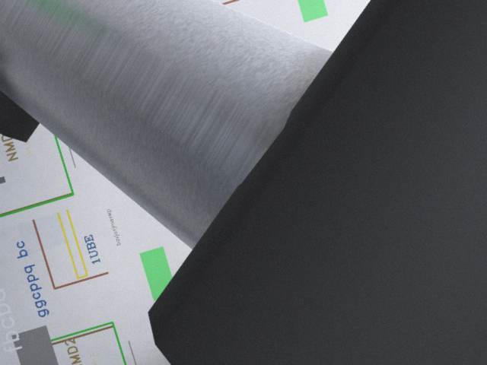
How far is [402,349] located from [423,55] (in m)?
0.061

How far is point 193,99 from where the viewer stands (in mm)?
226

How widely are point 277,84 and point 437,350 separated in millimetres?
86

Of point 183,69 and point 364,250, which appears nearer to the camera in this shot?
point 364,250

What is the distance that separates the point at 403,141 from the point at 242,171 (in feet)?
0.172

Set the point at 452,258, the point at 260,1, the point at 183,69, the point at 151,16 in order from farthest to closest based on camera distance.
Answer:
the point at 260,1, the point at 151,16, the point at 183,69, the point at 452,258

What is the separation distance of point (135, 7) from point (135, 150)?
55mm

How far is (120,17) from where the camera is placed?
0.268 metres

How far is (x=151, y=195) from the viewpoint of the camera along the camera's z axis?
0.799 ft

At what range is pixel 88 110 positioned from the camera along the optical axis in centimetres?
26.4

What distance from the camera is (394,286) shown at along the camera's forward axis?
0.159 m

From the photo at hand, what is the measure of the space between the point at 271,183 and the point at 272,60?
52 millimetres

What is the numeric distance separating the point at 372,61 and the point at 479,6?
0.026 m

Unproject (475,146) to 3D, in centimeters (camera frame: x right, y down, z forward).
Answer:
(4.6, -0.7, 15.9)

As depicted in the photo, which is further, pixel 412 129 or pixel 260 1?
pixel 260 1

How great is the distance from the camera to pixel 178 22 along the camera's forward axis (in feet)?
0.829

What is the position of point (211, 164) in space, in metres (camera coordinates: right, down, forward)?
(-0.008, -0.005, 0.213)

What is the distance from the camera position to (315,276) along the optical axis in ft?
0.542

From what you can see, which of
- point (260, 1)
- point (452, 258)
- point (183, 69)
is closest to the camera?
point (452, 258)

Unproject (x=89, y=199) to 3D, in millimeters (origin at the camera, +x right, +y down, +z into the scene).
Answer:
(-116, 13, 608)

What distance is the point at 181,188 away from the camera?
22.5 centimetres

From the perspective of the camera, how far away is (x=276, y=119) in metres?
0.204
